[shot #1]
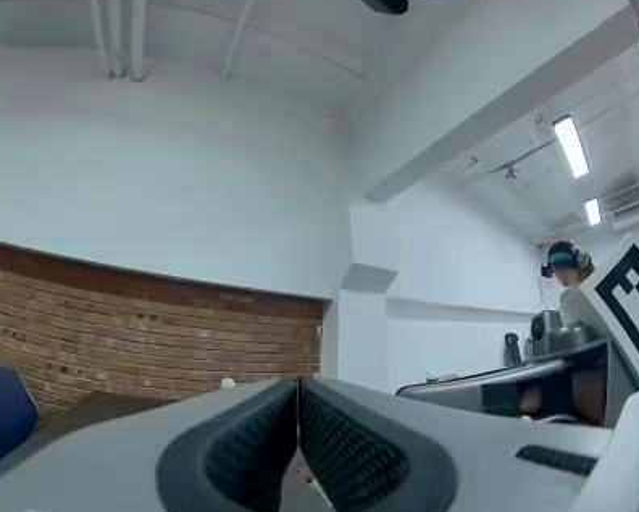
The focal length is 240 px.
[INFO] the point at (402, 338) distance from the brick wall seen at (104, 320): 2.67 meters
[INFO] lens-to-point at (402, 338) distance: 2.51 meters
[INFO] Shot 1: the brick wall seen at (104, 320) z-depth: 1.25 meters
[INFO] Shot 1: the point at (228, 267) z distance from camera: 1.66 meters
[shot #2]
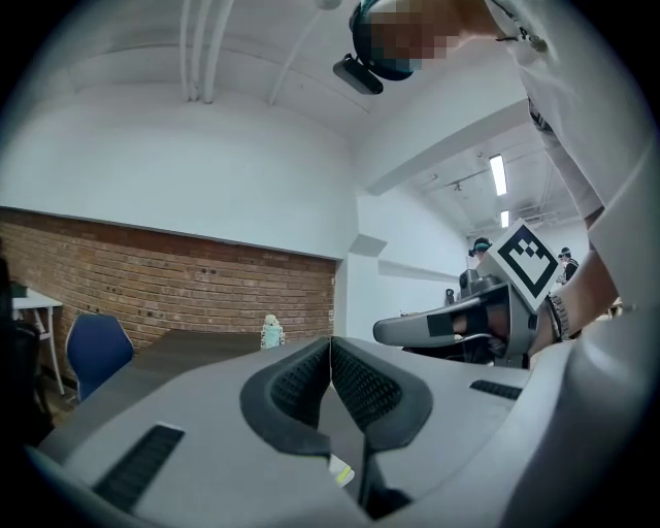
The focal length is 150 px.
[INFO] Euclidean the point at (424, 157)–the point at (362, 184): 0.93 meters
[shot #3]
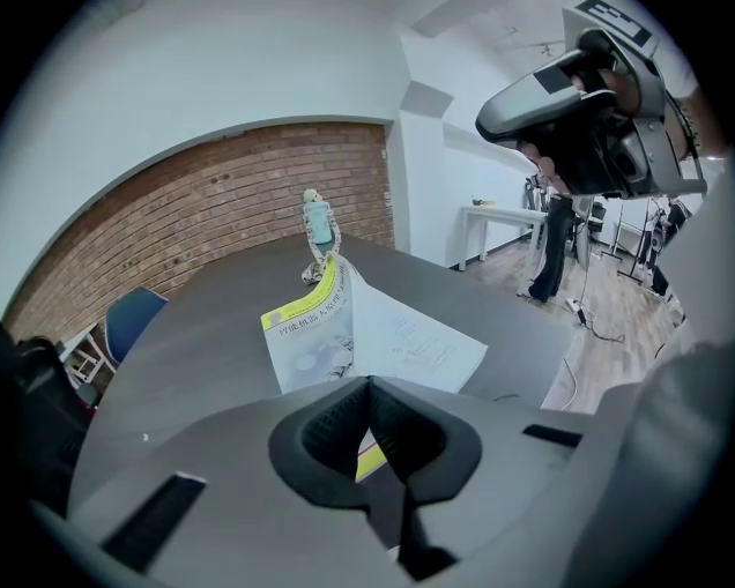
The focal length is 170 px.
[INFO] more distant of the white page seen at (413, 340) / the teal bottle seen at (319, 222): the teal bottle
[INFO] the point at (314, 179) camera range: 1.18 meters
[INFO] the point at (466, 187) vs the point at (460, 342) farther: the point at (466, 187)
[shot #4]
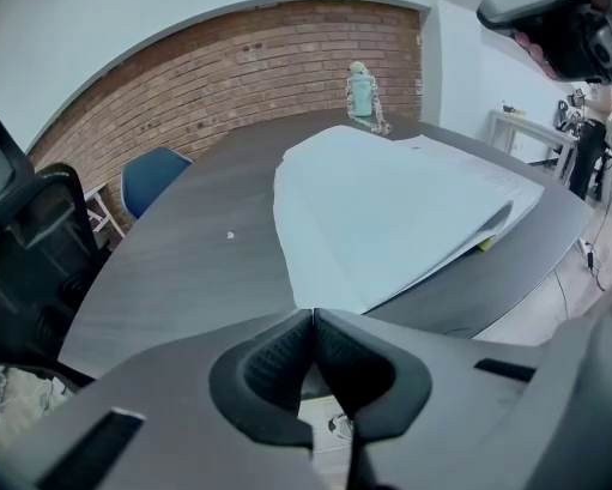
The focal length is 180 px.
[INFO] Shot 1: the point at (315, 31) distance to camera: 1.87 meters
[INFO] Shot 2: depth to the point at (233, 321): 1.23 meters
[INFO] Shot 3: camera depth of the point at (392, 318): 0.28 meters
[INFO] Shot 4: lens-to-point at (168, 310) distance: 0.17 meters
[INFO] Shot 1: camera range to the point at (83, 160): 1.27 meters
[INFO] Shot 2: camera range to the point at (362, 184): 2.11 meters
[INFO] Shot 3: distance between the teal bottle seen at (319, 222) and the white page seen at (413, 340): 0.75 meters
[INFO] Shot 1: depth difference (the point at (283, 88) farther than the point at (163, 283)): 0.79 meters
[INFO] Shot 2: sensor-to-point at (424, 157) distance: 1.35 meters
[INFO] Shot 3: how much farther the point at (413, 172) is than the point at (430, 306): 1.00 meters
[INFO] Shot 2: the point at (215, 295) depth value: 1.19 meters
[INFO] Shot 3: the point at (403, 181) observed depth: 1.35 meters
